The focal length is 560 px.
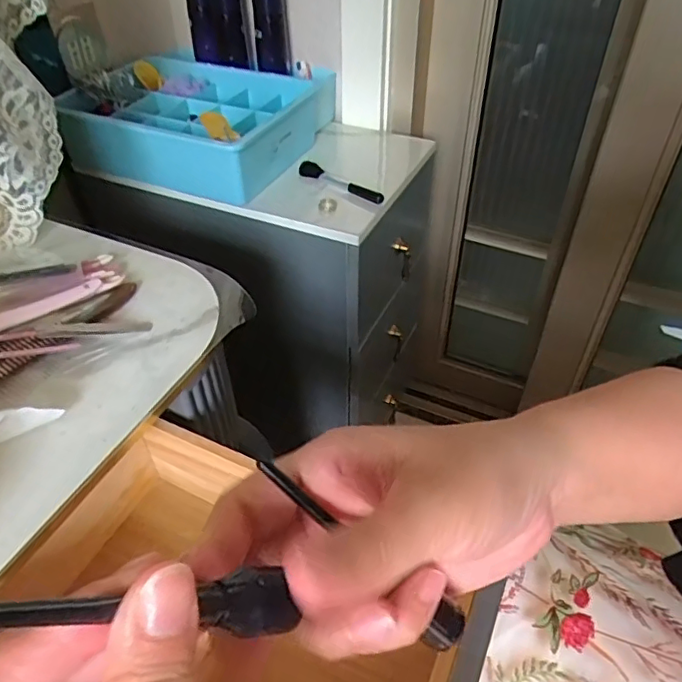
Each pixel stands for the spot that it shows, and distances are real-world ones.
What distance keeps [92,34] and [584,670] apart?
89.2 cm

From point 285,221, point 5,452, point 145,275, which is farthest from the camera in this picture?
point 285,221

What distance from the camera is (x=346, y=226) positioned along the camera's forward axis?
622 millimetres

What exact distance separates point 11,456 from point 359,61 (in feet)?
2.382

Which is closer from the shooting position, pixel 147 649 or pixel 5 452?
pixel 147 649

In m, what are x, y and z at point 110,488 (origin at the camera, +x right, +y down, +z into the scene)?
(-0.174, 0.111, 0.424)

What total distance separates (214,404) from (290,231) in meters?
0.263

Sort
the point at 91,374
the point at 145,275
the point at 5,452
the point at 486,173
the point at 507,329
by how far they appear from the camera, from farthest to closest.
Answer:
the point at 486,173, the point at 507,329, the point at 145,275, the point at 91,374, the point at 5,452

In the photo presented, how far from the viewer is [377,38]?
0.806 meters

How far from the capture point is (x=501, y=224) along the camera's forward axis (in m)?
1.427

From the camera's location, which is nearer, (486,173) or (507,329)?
(507,329)

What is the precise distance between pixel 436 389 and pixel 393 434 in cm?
103.6

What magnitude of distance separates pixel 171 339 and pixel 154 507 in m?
0.141

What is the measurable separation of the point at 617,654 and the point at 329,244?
1.480 ft

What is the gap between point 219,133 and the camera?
23.05 inches

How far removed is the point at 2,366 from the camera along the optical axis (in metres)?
0.376

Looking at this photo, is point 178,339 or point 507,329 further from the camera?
point 507,329

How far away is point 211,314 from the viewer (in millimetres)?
434

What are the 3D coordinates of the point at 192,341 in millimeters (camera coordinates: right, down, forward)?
(-109, 0, 413)

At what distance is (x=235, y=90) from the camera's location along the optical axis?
2.608 ft

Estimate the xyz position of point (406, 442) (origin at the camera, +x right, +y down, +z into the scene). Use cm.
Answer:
(2.3, 3.6, 19.7)

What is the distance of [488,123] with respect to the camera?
118.6cm

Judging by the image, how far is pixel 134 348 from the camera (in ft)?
1.328
